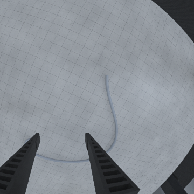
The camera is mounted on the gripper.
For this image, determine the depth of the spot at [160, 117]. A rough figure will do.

0.30 m

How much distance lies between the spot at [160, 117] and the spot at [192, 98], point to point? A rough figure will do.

0.14 m

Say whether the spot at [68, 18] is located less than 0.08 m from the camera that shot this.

nope

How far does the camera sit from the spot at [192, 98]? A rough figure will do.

0.32 m

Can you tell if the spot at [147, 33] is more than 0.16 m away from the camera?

yep

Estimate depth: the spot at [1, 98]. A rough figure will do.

0.20 m

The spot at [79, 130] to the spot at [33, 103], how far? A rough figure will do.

0.11 m

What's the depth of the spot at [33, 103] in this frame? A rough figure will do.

0.22 m

